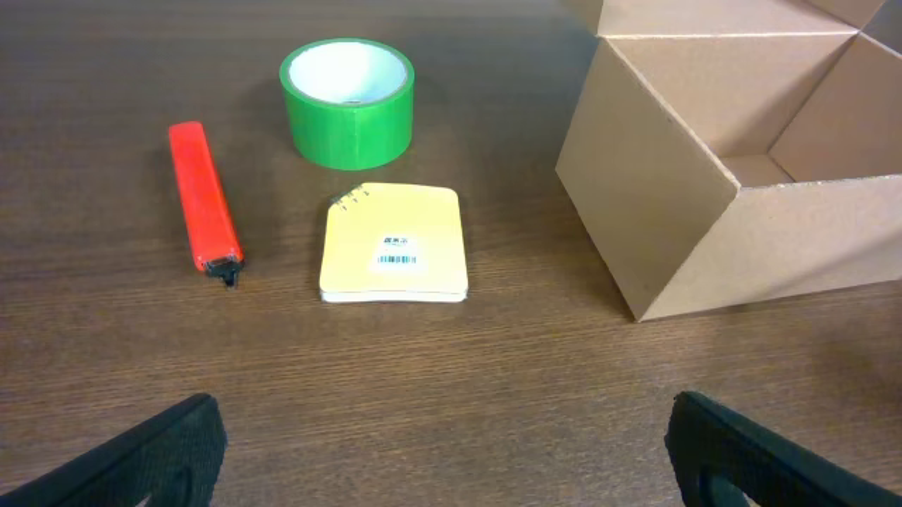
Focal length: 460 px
What's the spacing between the jaw tips and the green tape roll, in centimeters? Round it.
31
Estimate how much forward motion is left before the fingertips draw even with the yellow spiral notepad. [centimeters] Round it.
16
Where is the yellow spiral notepad left-right relative to the gripper fingers, and how far, in centimeters? Round it.
left by 3
